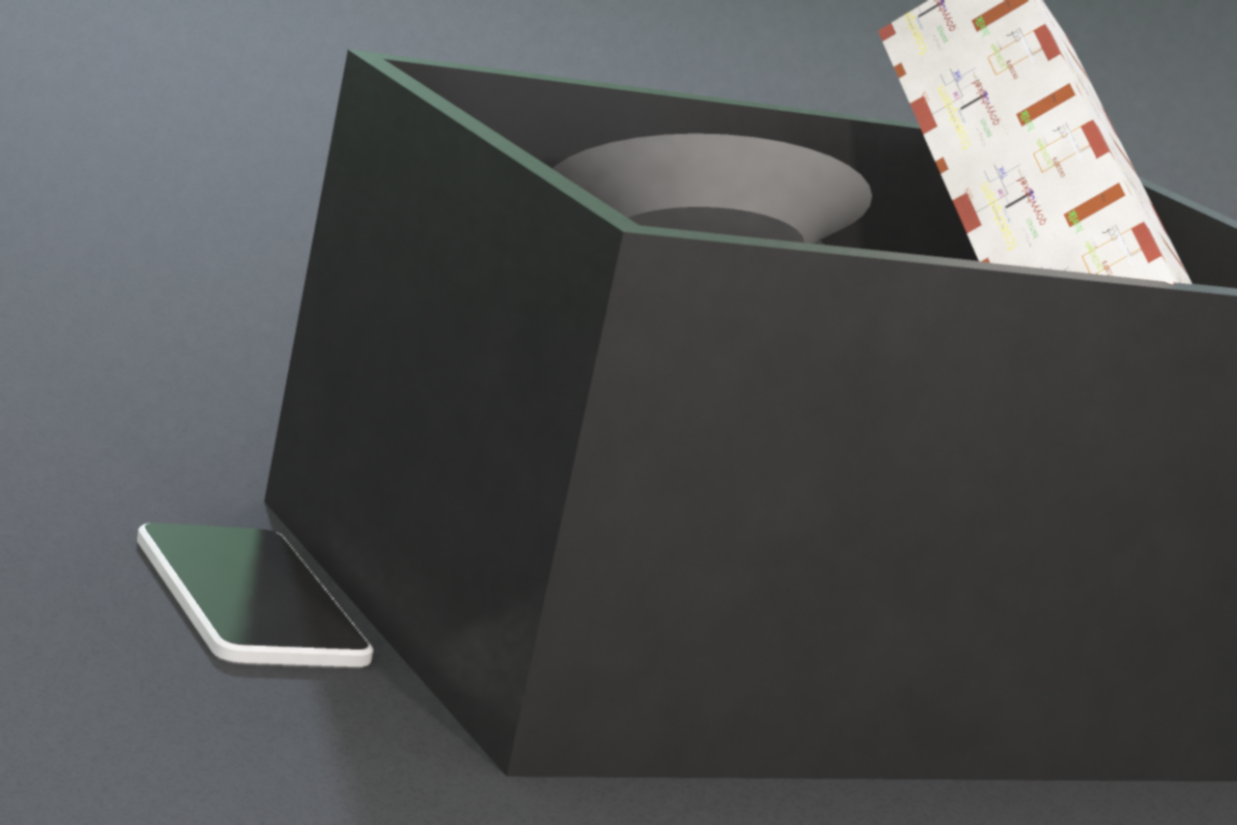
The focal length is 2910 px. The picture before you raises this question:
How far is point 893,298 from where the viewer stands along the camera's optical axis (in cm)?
112.5

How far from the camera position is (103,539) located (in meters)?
1.283

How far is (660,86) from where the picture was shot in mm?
2811

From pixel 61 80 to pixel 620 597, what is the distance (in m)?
1.238

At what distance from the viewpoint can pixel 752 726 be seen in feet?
3.824

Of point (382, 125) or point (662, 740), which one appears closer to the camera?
point (662, 740)

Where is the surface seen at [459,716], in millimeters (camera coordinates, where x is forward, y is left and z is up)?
(1166, 64, -122)

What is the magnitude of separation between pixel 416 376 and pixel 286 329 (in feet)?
1.530

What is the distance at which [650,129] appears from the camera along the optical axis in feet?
4.543

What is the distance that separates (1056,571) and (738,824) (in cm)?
18.2

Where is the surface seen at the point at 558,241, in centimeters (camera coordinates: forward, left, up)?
(111.3, 2.3, 6.6)

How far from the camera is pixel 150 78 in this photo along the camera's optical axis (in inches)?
91.12

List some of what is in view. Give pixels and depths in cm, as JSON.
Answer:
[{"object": "phone", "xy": [253, 597], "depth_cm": 122.9}]

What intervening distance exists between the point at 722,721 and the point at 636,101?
13.74 inches

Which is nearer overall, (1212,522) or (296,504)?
(1212,522)

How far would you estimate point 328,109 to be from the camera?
234.6 centimetres

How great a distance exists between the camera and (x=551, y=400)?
1.110m

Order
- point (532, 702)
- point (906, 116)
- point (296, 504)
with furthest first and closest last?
point (906, 116), point (296, 504), point (532, 702)
